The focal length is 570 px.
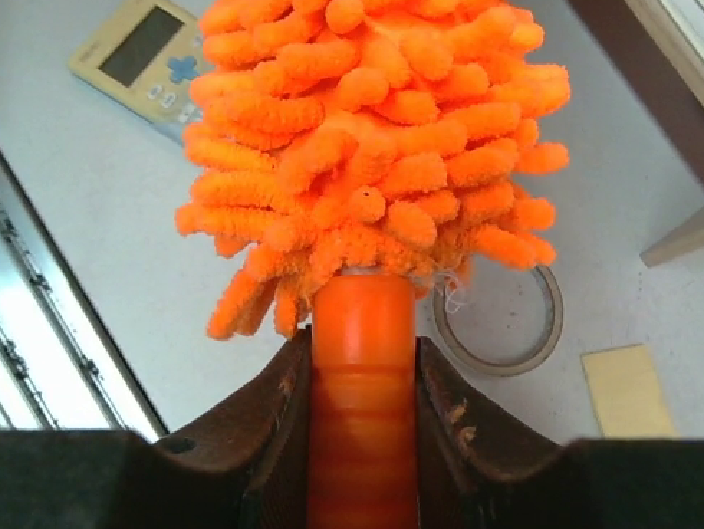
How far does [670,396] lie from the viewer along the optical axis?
1.264 ft

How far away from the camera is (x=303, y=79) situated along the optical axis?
11.5cm

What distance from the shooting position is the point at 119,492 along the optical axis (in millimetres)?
38

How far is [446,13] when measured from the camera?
11.9cm

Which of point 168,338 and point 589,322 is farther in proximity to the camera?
point 589,322

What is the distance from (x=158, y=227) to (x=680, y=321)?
36.6cm

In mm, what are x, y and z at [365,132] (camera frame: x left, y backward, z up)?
(-3, -115, 26)

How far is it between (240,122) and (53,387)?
0.862ft

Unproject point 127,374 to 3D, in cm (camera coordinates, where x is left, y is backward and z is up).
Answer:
(12.8, -32.7, -6.3)

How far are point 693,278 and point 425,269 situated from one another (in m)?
0.381

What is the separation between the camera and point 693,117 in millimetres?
457

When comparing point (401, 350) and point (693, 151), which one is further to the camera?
point (693, 151)

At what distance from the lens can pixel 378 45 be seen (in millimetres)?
117

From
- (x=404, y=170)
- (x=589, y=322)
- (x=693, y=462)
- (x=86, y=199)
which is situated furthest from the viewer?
(x=589, y=322)

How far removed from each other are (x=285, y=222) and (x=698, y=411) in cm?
39.0

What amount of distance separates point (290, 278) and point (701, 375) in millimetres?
384

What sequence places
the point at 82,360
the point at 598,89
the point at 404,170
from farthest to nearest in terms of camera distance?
the point at 598,89 > the point at 82,360 > the point at 404,170

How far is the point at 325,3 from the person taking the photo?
4.65 inches

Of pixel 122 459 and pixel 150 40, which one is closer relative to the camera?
pixel 122 459

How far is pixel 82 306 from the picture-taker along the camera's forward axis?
1.089ft

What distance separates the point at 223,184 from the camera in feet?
0.393

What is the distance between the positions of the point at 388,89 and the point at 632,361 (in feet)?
1.128

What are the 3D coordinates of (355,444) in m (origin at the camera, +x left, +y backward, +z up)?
(-0.001, -0.111, -0.035)
